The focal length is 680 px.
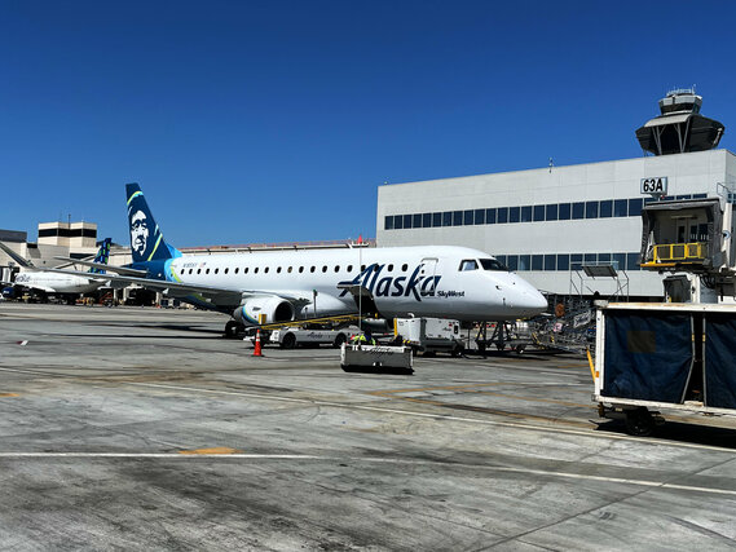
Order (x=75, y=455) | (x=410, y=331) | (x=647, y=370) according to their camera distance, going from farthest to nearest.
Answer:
1. (x=410, y=331)
2. (x=647, y=370)
3. (x=75, y=455)

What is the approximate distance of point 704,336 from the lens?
1176cm

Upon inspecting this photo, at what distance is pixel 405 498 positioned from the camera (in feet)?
24.4

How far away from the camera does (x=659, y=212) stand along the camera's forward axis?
1278 inches

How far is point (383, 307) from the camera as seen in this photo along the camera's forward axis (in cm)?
3226

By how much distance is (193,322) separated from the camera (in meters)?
56.6

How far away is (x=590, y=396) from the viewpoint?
59.9 ft

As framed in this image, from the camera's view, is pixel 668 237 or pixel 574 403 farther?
pixel 668 237

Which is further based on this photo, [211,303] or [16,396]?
[211,303]

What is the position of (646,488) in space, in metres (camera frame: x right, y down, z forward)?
(3.41, 2.60, 8.34)

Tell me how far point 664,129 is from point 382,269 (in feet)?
136

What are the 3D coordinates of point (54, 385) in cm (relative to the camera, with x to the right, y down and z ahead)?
(-724, 254, 1558)

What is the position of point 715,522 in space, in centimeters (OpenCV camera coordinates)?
(355, 252, 695)

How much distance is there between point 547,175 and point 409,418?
151 ft

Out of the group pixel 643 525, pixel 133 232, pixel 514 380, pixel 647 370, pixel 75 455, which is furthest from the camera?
pixel 133 232

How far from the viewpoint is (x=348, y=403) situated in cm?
1447

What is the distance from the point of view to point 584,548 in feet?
19.7

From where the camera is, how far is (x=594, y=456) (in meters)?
10.2

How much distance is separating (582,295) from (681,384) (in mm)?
42309

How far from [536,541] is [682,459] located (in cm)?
521

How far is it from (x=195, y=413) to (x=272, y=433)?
2413 mm

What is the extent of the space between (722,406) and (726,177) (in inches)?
1642

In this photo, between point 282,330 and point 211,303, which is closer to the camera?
point 282,330
